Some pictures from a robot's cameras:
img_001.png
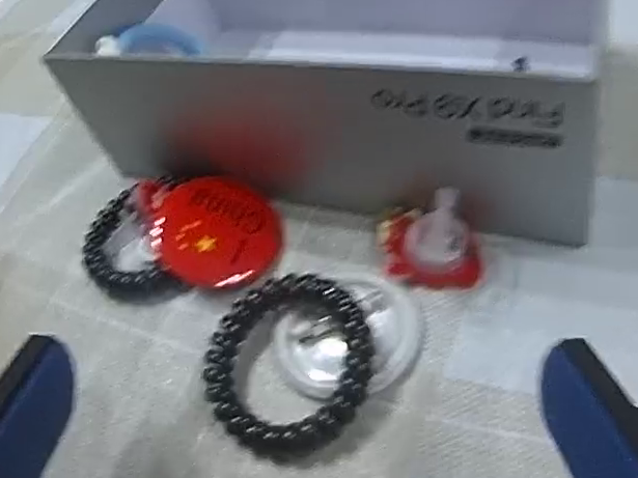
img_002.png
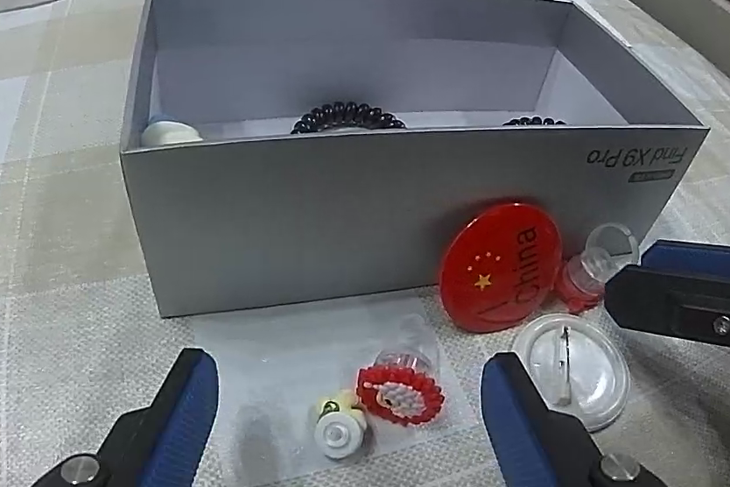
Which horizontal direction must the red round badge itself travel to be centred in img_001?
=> right
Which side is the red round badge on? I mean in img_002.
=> right
